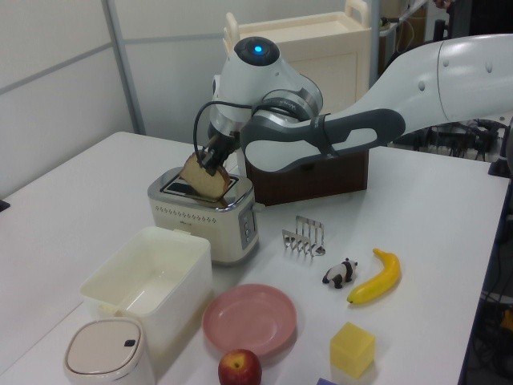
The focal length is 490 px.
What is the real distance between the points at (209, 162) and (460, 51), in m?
0.51
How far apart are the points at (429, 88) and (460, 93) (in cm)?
3.9
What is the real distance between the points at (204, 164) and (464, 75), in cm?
50.7
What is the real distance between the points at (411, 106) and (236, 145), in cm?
37.4
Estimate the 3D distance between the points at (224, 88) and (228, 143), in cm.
13.6
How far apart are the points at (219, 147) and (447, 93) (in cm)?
44.5
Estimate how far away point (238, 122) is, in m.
0.85
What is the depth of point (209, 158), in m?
0.96
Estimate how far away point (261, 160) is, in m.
0.76
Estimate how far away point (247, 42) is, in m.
0.77
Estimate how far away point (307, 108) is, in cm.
78.3
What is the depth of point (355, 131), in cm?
68.0
